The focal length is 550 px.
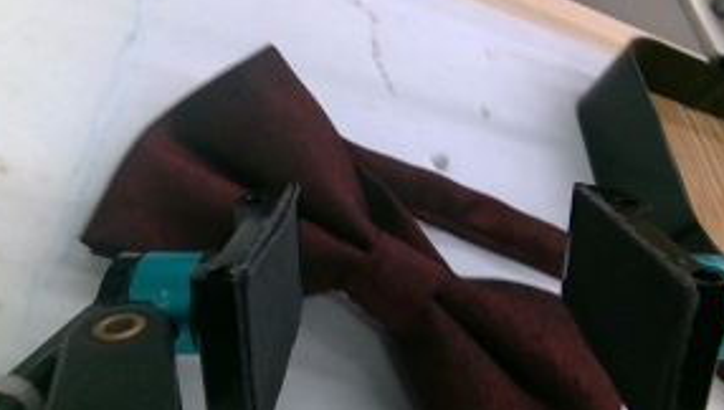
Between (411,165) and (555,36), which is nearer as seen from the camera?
(411,165)

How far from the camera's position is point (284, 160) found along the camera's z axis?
10.8 cm

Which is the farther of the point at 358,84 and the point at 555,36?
the point at 555,36

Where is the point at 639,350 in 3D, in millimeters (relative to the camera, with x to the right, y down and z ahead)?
(39, 20, 75)

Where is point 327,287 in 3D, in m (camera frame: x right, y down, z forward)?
(-0.008, 0.018, 0.124)

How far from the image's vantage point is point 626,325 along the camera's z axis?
7.8cm

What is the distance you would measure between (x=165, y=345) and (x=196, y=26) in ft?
0.396

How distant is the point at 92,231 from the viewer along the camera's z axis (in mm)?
112

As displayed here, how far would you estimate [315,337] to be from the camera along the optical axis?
0.122 meters

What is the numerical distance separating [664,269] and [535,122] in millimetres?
133

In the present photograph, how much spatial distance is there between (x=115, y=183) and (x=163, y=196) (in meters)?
0.016

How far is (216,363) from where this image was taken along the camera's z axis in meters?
0.069

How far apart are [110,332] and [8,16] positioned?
11.2cm

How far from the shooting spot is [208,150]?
111 mm

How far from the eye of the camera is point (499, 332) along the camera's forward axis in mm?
113

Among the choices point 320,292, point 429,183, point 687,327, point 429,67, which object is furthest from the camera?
point 429,67

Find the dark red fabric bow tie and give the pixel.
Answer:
(403, 279)

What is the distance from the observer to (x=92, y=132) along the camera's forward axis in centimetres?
13.0
